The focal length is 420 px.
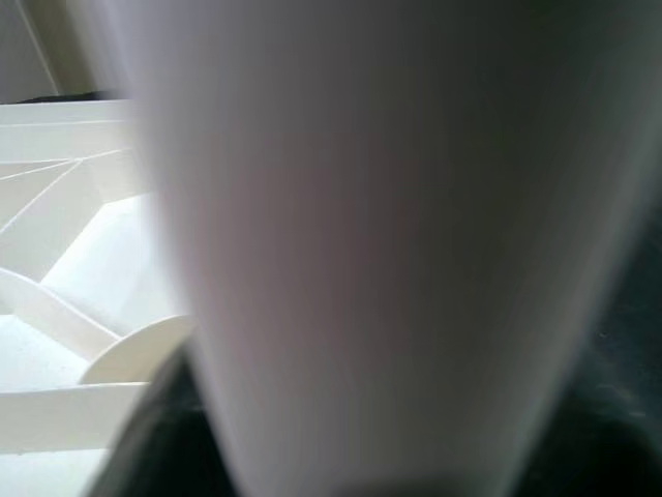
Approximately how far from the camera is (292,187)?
4.8 centimetres

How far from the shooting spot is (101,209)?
234mm

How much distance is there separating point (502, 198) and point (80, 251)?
215 millimetres

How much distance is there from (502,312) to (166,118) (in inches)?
2.01

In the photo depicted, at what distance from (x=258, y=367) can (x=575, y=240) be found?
51 millimetres

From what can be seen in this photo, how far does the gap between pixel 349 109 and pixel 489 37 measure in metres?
0.015

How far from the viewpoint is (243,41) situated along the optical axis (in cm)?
4.5

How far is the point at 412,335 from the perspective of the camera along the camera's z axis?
5.5 centimetres

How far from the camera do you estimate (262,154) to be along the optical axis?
48 mm

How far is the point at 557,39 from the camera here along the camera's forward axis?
0.040 metres

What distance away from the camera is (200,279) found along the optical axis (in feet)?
0.201

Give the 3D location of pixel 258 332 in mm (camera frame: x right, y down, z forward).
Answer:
(-10, 13, 60)

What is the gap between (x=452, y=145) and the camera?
0.044 metres

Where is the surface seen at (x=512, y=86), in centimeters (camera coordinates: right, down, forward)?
(1.9, -1.6, 4.2)

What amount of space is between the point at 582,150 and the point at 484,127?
15 millimetres

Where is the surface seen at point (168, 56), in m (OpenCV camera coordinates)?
(-0.019, -0.023, 0.049)

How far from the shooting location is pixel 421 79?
1.64 inches
